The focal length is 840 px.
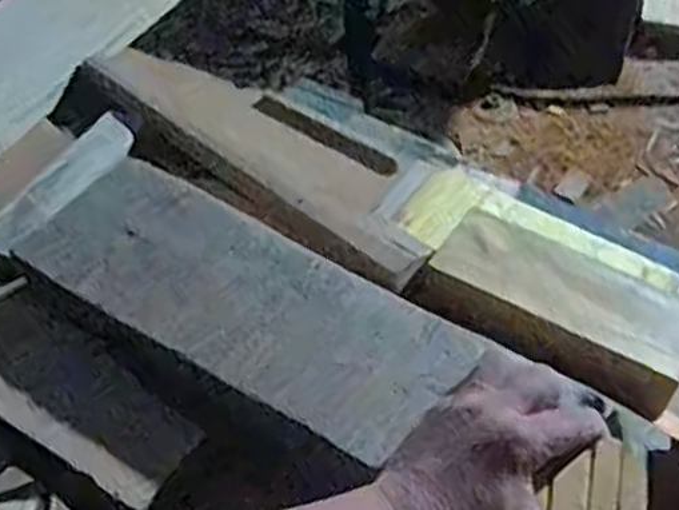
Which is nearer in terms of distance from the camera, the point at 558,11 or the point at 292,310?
the point at 292,310

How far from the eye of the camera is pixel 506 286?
0.576m

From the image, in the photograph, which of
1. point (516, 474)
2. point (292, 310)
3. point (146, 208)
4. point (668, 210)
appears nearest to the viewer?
point (516, 474)

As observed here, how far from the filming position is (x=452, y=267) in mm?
582

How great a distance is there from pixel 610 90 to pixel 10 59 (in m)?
1.435

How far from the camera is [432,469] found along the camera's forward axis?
0.408 meters

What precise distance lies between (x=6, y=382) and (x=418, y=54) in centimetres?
161.5

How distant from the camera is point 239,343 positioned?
52.2cm

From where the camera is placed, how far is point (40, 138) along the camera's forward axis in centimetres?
77.3

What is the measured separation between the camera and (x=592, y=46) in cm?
195.6

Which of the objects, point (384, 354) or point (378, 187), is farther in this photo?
point (378, 187)

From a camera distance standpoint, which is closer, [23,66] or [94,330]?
[94,330]

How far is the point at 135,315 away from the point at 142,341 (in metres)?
0.018

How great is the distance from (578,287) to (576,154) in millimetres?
1260

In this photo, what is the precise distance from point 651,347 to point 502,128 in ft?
4.309

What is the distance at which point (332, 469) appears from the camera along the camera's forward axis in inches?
18.38

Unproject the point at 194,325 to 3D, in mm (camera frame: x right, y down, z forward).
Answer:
(-91, 44, 531)

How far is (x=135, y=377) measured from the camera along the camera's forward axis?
531 millimetres

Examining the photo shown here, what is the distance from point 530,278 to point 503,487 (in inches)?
8.22

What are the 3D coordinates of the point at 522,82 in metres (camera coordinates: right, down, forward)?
(0.437, -0.413, 1.997)

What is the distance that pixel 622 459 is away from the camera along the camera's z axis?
43.2cm

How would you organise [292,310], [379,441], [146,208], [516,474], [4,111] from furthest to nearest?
1. [4,111]
2. [146,208]
3. [292,310]
4. [379,441]
5. [516,474]

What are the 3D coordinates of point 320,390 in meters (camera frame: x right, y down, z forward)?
(-0.011, 0.080, 0.496)
